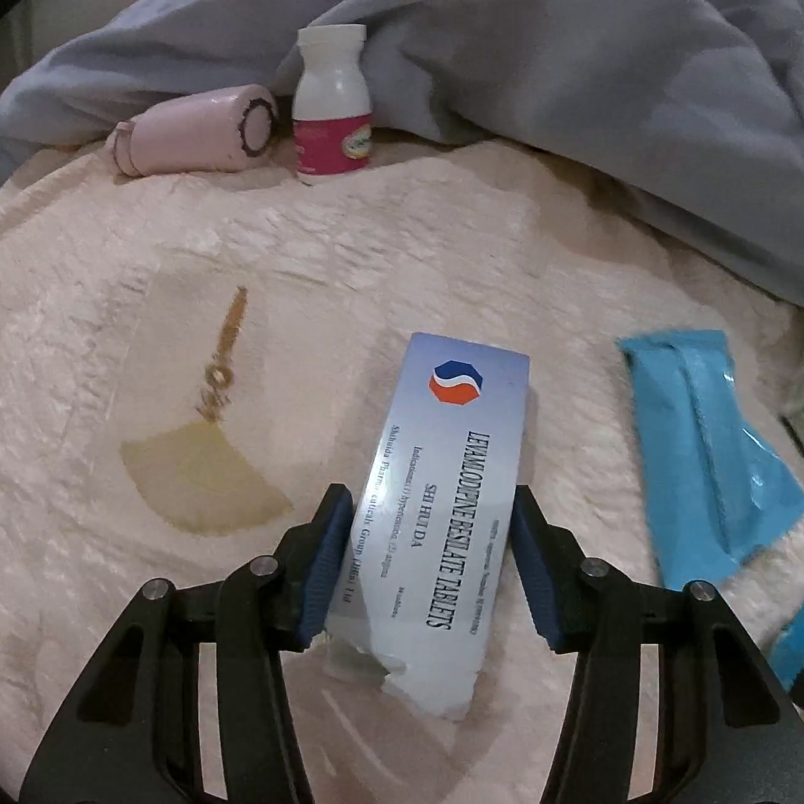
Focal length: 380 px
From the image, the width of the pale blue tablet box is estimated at 0.04 m.
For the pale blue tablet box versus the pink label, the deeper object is the pink label.
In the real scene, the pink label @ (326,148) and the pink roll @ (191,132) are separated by 0.10 m, point to point.
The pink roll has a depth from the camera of 0.17 m.
